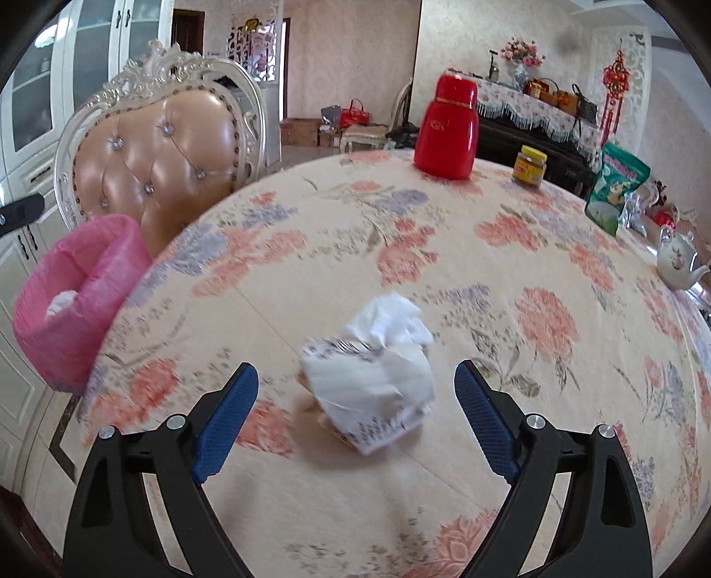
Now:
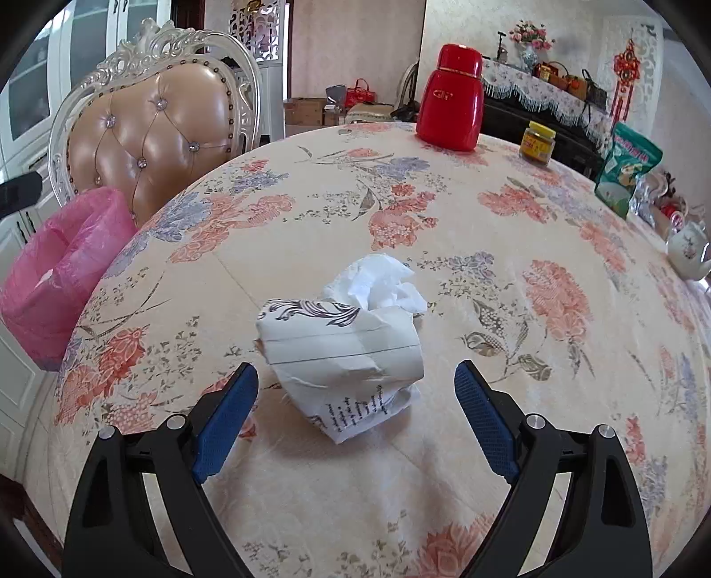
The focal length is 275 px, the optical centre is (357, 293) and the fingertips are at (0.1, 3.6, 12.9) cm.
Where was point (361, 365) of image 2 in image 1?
[387, 391]
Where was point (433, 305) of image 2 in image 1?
[437, 335]
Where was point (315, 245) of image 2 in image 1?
[330, 282]
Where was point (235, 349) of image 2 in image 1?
[267, 379]
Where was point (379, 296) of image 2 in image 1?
[393, 331]
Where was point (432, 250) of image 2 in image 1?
[434, 284]
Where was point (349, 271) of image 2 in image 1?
[366, 311]
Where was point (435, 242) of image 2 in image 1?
[437, 276]
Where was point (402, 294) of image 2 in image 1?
[411, 328]
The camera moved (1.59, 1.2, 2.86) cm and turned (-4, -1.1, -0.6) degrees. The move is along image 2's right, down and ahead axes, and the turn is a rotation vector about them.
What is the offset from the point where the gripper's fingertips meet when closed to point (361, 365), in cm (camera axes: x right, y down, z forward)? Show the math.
In image 1: (387, 391)
Lens distortion: small
Corrected for the turn = (387, 391) rotated by (4, 1.1, 0.6) degrees = (391, 370)
Shift in x = 391 − 361 = 30 px
Pixels from centre = 391 − 357 = 34 px
Depth = (focal length × move right − pixels from centre × move ahead) ÷ shift = (275 × 1.59 − 34 × 2.86) ÷ 30 = (437.25 − 97.24) ÷ 30 = 340.01 ÷ 30 = 11.3 cm
Right of the camera = (x − centre x) × depth ÷ focal length = (361 − 357) × 11.3 ÷ 275 = 0.2 cm
Down from the camera = (y − centre y) × depth ÷ focal length = (365 − 293) × 11.3 ÷ 275 = 3.0 cm
From the fingertips = (right, down, depth) − fingertips = (0.2, 3.0, 11.3) − (0.1, 3.6, 12.9) = (0.1, -0.6, -1.6) cm
If I closed now, would that point be between the fingertips? maybe
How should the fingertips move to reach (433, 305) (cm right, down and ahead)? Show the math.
In image 1: (437, 335)
Lens distortion: too large to triangulate
Depth by eye ≈ 19.5 cm
Right of the camera ≈ 5.6 cm
Down from the camera ≈ 0.8 cm
From the fingertips = (right, down, depth) − fingertips = (5.6, 0.8, 19.5) − (0.1, 3.6, 12.9) = (5.5, -2.8, 6.6) cm
If I closed now, would that point be between the fingertips? no
